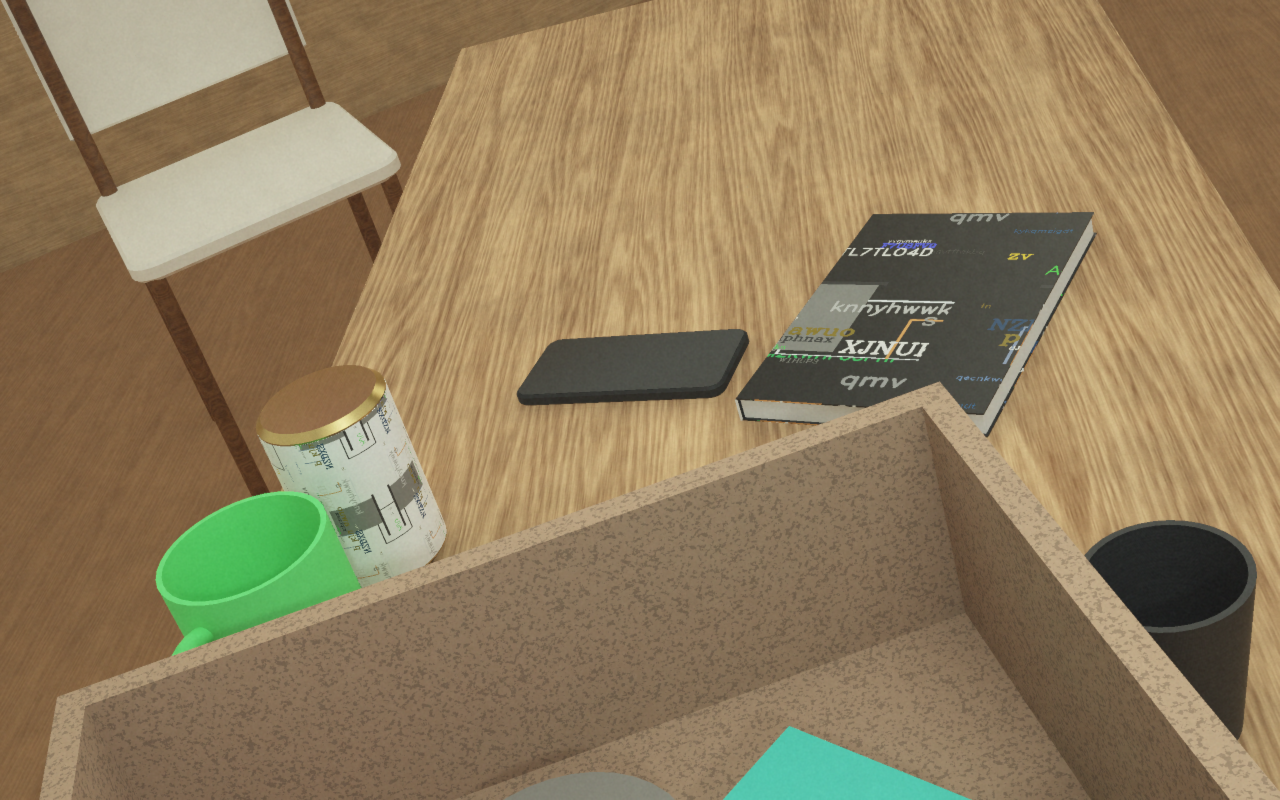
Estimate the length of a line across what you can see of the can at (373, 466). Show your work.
Real size ~ 6.2 cm
Opposite edges: (307, 494), (413, 450)
Size in pixels = sqrt((413 - 307)**2 + (494 - 450)**2) = 115 px
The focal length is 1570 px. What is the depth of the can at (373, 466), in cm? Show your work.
Depth = focal length * real size / size in pixels = 1570 * 6.2 / 115 = 84.6 cm
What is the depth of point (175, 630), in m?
2.318
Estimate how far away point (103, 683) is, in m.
0.662
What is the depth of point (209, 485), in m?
2.658
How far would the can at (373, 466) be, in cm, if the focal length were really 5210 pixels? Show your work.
Depth = focal length * real size / size in pixels = 5210 * 6.2 / 115 = 280.9 cm
